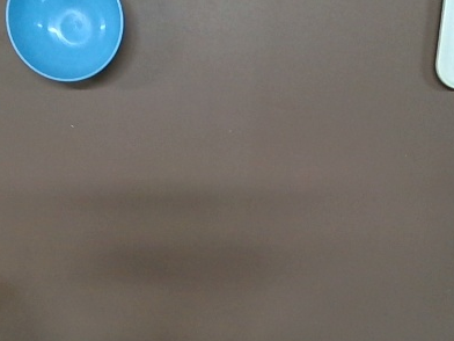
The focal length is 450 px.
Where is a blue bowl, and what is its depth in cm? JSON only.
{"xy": [64, 11], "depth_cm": 53.8}
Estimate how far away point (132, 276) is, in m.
0.635
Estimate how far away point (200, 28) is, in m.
0.554
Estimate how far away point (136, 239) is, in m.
0.622
